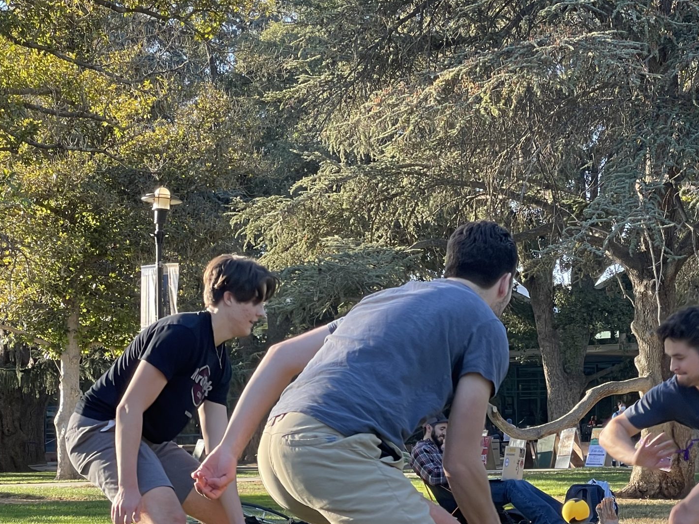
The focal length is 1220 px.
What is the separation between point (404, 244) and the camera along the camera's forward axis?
65.5 feet

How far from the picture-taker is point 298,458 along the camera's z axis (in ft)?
12.4

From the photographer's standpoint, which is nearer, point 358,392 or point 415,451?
point 358,392

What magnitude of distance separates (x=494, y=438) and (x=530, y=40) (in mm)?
23333

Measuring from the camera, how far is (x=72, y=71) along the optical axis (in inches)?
846

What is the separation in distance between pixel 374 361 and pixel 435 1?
14.0 metres

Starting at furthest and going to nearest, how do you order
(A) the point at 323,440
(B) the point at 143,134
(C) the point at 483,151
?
1. (B) the point at 143,134
2. (C) the point at 483,151
3. (A) the point at 323,440

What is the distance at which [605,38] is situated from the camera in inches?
585

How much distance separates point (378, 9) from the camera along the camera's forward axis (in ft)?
57.0

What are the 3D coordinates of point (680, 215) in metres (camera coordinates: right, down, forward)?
(4.52, -0.65, 16.48)

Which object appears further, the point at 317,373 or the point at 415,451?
the point at 415,451

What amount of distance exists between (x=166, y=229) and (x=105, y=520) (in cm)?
1001

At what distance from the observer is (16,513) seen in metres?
16.9

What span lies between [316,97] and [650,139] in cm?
519

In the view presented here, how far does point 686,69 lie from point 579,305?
1843cm

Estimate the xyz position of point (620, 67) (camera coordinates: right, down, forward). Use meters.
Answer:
(3.31, -2.38, 14.90)

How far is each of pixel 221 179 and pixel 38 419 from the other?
19838mm

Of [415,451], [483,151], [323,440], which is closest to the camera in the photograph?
[323,440]

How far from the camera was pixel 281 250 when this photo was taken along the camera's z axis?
20.0 meters

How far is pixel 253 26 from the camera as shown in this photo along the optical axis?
35.5 metres

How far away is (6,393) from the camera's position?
125 feet

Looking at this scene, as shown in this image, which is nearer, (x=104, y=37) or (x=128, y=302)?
(x=104, y=37)

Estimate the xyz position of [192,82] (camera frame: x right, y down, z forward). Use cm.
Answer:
(-416, -476, 3335)
